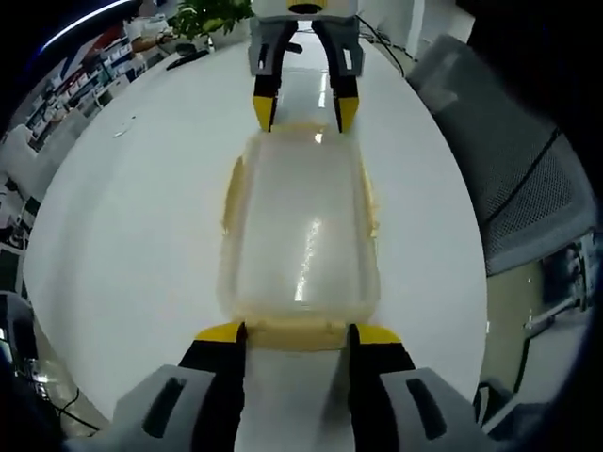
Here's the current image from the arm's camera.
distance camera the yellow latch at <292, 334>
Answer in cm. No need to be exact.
Around 11 cm
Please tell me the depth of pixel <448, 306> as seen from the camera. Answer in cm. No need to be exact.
Around 12 cm
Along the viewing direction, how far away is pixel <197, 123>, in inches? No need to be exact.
Around 9 in
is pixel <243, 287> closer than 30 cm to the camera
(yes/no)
Yes
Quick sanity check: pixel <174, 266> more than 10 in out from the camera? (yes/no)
No
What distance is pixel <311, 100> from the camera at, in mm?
Around 228 mm
